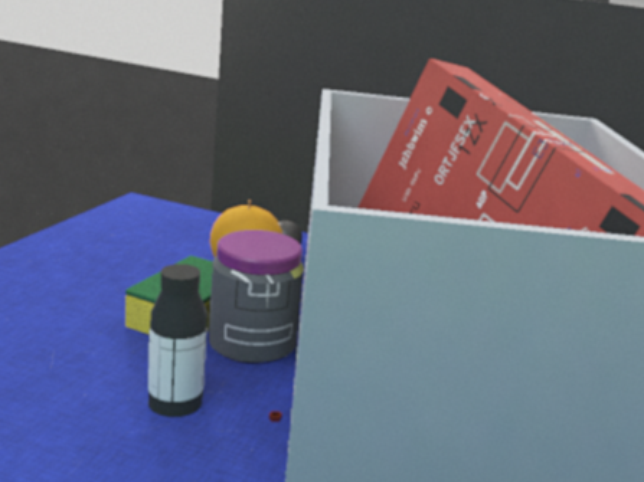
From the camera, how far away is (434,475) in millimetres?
542

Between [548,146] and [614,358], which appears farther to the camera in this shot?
[548,146]

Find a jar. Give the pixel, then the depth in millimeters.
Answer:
(255, 297), 699 millimeters

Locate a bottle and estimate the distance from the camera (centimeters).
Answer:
[177, 344], 61.8 centimeters

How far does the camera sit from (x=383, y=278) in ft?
1.606

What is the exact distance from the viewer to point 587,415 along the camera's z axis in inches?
20.58

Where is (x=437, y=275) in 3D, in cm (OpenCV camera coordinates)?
(7.1, 2.1, 48.8)

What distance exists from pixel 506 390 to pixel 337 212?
6.54 inches

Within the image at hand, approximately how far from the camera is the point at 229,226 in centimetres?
87.7

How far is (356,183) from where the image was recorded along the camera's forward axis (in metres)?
0.875

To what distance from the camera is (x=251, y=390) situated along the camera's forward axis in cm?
68.9

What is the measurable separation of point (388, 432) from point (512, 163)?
0.261 m

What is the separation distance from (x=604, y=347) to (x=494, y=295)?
3.24 inches

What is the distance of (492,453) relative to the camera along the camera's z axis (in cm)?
53.5

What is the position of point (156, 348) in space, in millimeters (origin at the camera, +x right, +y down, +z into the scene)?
(-129, 84, 624)

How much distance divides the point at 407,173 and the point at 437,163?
1.52 inches

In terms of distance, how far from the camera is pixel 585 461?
536mm

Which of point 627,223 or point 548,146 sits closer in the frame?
point 627,223
